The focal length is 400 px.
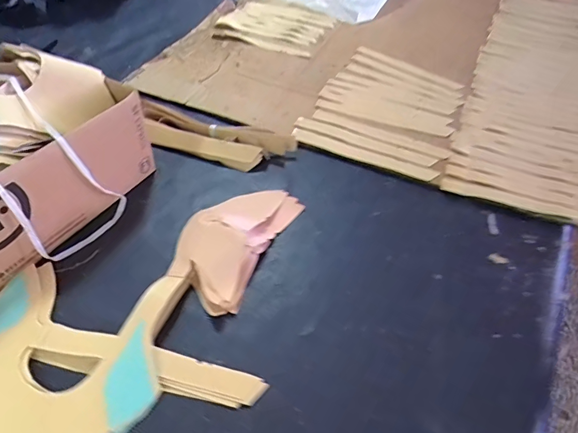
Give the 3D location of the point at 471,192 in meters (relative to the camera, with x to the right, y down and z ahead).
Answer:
(0.199, -0.026, 0.439)

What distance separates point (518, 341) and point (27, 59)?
0.488 m

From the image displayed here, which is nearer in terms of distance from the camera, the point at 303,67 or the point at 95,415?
the point at 95,415

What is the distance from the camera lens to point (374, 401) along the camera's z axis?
30.1 cm

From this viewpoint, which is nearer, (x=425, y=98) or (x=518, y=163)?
(x=518, y=163)

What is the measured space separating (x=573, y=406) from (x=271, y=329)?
114.1 cm

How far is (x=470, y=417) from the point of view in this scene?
29.6 cm

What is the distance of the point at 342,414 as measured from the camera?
295 mm

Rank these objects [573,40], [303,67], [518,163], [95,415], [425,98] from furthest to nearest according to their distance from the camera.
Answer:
[573,40], [303,67], [425,98], [518,163], [95,415]

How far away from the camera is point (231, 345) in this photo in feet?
1.059

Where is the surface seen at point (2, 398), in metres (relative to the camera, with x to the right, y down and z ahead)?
(-0.202, 0.128, 0.284)

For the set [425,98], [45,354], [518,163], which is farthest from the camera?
[425,98]

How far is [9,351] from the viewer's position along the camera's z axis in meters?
0.306

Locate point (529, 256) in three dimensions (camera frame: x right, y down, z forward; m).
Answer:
(0.235, 0.039, 0.394)

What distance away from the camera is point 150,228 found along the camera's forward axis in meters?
0.406

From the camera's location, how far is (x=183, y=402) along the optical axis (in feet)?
0.967

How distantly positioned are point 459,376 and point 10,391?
33.1 cm

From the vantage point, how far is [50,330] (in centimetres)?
31.9

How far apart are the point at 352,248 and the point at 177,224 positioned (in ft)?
0.585

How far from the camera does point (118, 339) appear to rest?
308 mm

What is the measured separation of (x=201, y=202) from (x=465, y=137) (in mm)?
333

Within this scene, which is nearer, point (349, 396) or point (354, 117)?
point (349, 396)

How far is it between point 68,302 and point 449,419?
0.317 m
